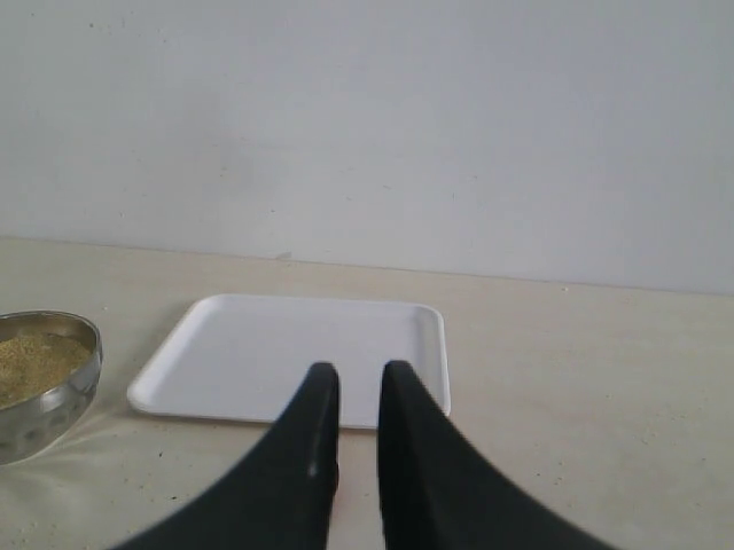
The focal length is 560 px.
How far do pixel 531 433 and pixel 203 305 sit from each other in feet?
1.14

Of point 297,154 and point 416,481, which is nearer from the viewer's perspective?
point 416,481

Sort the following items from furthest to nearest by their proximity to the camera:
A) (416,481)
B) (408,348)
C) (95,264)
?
(95,264)
(408,348)
(416,481)

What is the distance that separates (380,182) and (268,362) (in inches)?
10.18

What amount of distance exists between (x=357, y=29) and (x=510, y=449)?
433mm

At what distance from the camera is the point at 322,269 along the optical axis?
0.70 metres

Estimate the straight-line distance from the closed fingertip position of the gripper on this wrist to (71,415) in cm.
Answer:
35.8

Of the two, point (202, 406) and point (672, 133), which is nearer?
point (202, 406)

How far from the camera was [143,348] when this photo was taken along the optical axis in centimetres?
53.5

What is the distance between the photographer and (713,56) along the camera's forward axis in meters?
0.56

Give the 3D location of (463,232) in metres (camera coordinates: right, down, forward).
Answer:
(0.118, -0.024, 0.674)

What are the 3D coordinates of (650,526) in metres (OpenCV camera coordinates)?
(0.180, 0.173, 0.359)

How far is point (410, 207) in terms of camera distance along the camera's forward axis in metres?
0.67

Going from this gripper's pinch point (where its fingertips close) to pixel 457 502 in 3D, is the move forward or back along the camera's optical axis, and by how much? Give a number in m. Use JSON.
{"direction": "back", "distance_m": 0.051}

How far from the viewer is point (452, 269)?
697 millimetres

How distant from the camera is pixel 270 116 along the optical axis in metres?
0.65

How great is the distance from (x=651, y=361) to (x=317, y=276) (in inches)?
14.39

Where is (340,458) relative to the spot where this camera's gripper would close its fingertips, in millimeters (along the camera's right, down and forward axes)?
(-17, 117, 288)

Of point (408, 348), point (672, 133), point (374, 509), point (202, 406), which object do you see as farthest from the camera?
point (672, 133)

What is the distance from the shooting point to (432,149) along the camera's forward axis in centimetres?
63.8

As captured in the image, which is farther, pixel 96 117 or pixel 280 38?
pixel 96 117

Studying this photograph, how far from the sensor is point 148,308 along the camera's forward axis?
23.87 inches

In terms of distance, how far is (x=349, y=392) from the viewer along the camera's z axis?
18.76 inches

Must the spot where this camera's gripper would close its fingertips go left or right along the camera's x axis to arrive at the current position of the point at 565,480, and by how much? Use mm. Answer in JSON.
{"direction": "right", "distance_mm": 139}

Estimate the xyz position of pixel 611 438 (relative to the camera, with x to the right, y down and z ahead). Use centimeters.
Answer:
(18.7, 14.2, 43.3)

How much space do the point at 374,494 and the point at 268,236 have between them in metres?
0.41

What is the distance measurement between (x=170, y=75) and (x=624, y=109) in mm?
494
